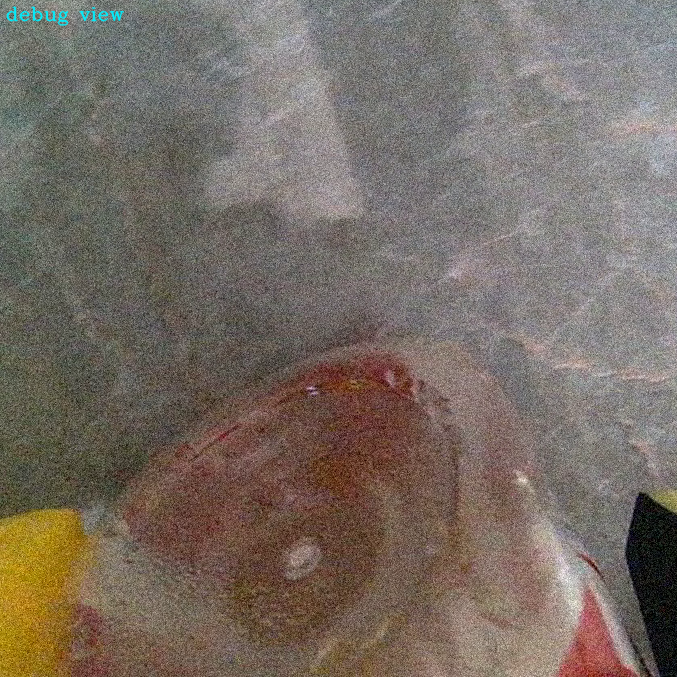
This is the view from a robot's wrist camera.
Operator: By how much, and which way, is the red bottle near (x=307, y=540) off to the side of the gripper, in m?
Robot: 0.006 meters to the left, roughly.
